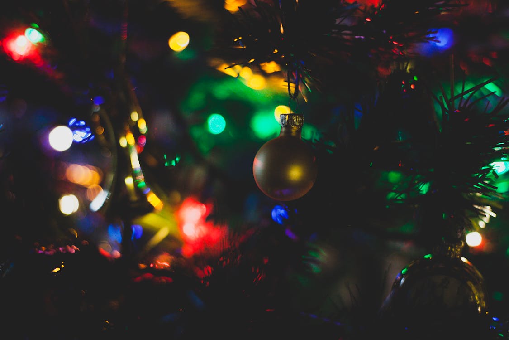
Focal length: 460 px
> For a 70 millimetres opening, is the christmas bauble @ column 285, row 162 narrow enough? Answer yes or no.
Yes
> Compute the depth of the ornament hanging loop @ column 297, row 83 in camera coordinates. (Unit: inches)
11
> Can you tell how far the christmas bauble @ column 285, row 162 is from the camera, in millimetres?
266
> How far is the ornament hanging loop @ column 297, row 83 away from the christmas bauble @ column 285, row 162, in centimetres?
5
